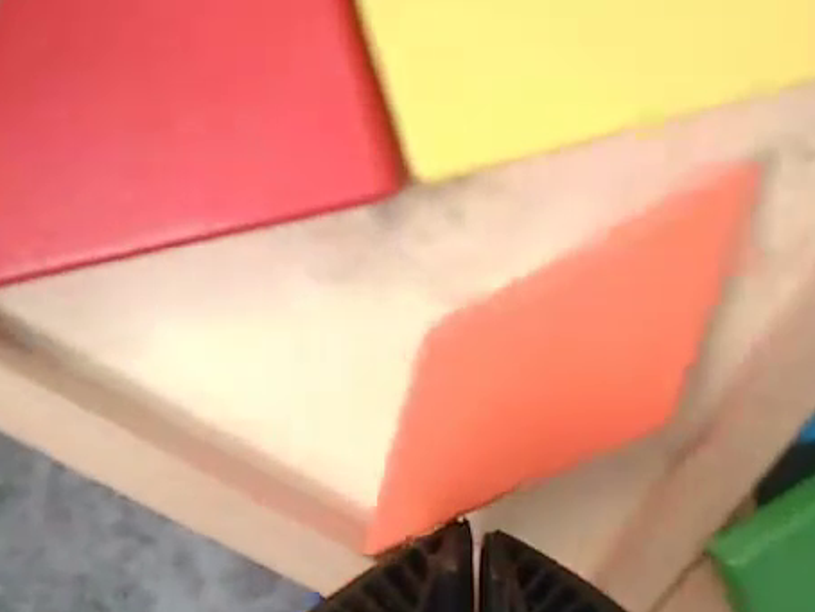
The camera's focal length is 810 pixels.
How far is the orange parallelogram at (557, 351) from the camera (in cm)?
11.6
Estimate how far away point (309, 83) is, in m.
0.098
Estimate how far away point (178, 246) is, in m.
0.114
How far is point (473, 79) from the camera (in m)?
0.101
